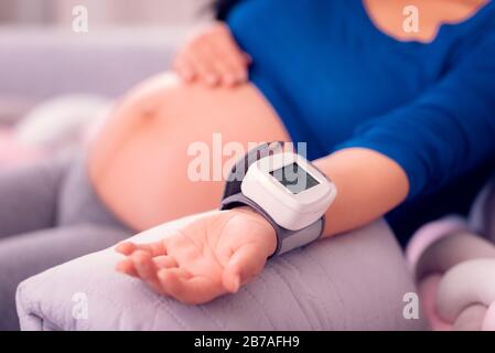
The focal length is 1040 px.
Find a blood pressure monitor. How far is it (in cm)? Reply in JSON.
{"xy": [281, 193], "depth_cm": 75.8}
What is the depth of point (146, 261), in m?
0.70
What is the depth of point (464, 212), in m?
1.07
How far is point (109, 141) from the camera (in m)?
1.09
